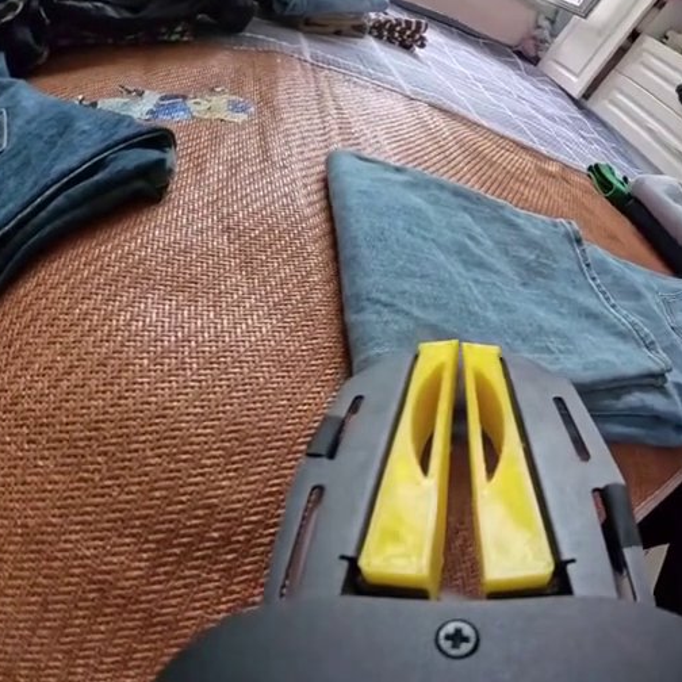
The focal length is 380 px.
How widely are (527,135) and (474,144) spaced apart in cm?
46.0

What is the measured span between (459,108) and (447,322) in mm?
828

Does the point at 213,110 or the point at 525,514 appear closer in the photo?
the point at 525,514

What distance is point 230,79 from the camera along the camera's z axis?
0.491 meters

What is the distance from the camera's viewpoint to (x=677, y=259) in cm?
75.5

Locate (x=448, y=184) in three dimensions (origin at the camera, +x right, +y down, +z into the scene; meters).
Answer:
(0.119, -0.188, 0.419)

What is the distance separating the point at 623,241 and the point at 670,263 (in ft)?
0.776

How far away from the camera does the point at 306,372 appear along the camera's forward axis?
0.805 feet

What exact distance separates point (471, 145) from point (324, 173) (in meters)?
0.434

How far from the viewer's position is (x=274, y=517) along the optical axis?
0.186 m

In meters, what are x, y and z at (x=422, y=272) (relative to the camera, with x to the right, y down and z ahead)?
(0.064, -0.055, 0.298)

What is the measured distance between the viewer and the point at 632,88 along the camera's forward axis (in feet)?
4.991

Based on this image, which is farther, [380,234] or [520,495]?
[380,234]

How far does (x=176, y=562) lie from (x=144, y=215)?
237 mm

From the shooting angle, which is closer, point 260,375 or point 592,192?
point 260,375

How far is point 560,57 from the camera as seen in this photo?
1958 mm

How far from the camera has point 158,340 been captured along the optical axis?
221 mm

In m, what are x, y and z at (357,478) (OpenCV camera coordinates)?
(0.003, 0.029, 0.079)

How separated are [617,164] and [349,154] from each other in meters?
1.771

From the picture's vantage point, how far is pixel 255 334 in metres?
0.251

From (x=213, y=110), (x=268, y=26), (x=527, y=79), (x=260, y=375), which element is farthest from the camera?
(x=527, y=79)

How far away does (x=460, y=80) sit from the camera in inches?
43.68

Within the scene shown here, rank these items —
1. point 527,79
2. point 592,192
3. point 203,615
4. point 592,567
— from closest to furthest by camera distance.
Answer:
1. point 592,567
2. point 203,615
3. point 592,192
4. point 527,79
